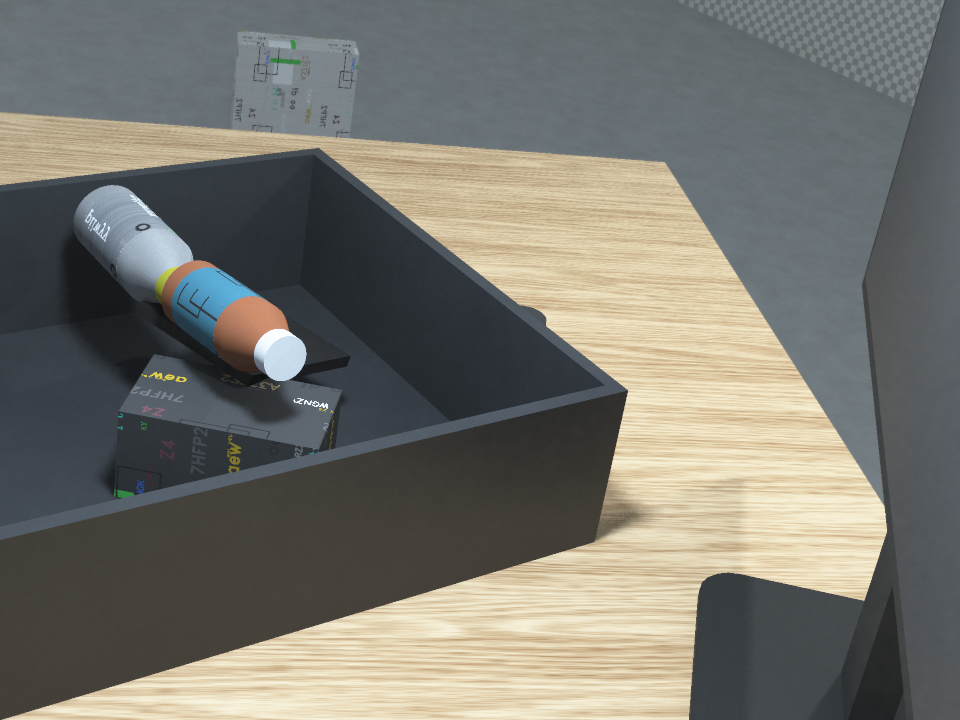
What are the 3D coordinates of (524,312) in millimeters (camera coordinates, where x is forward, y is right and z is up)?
(1139, 30, 33)

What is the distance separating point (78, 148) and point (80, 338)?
366 mm

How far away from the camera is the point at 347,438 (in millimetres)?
1185

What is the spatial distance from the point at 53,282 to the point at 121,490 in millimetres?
234

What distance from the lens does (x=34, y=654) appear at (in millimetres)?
886

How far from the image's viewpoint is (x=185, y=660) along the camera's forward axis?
0.954 meters

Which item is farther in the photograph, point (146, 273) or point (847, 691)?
point (146, 273)

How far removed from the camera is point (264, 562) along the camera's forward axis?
95.2 cm

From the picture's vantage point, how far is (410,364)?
125.8cm

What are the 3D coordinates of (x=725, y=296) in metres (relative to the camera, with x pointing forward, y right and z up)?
(1.488, 0.220, 0.057)

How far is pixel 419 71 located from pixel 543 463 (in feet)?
11.323

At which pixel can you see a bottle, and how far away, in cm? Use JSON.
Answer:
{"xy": [232, 321], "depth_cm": 104.2}

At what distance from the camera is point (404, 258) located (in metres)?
1.239

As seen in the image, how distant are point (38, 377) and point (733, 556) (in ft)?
1.668

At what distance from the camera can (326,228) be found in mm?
1327

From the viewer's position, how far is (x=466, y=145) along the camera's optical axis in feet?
13.100

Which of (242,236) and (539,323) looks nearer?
(539,323)

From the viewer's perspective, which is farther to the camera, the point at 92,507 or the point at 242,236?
the point at 242,236
